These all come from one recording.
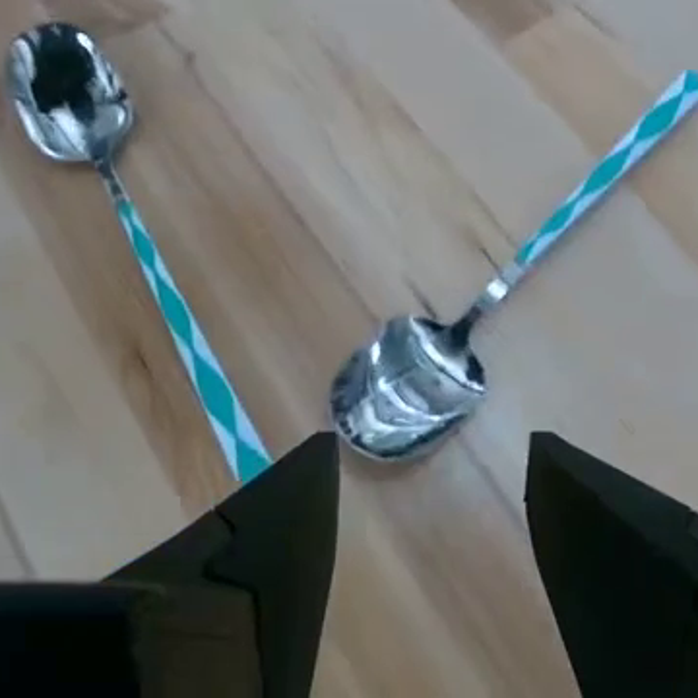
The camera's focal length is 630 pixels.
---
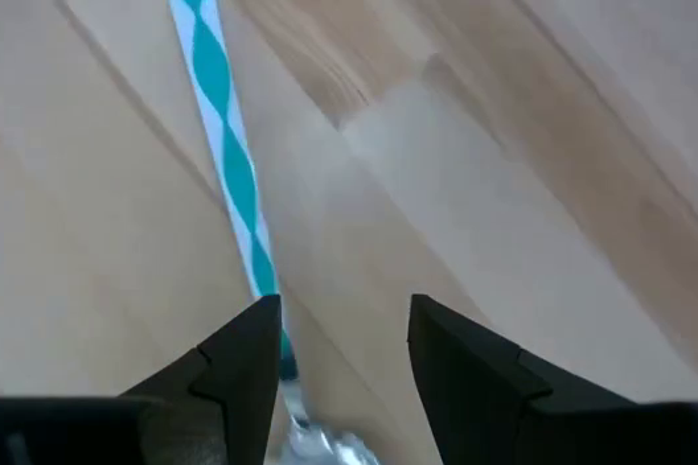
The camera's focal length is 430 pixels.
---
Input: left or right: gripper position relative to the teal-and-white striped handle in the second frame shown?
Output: right
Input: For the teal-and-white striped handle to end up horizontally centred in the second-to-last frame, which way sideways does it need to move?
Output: left
